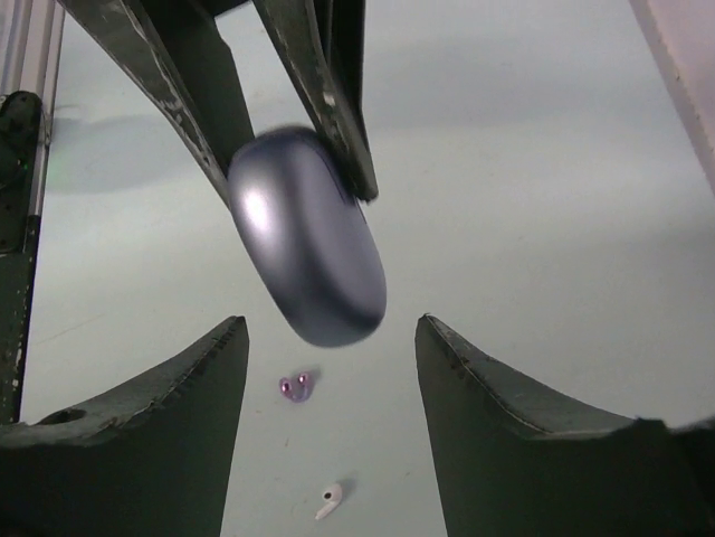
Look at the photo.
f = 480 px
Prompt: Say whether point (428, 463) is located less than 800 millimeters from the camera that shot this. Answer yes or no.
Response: yes

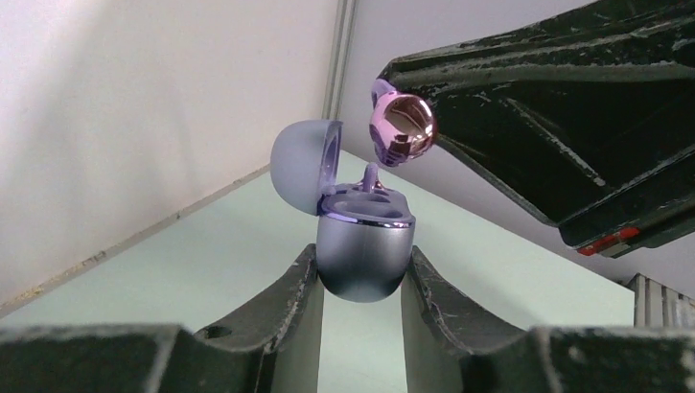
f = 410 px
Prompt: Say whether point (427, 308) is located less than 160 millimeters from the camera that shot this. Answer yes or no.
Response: yes

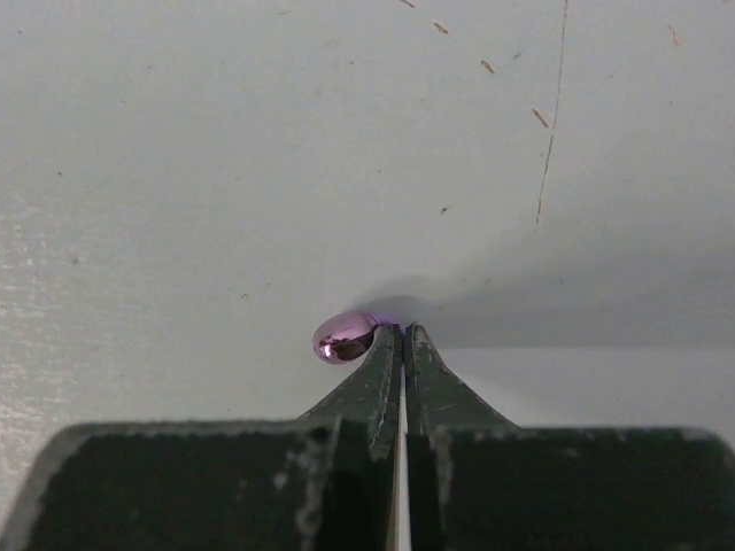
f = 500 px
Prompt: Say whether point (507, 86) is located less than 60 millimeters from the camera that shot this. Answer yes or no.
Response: no

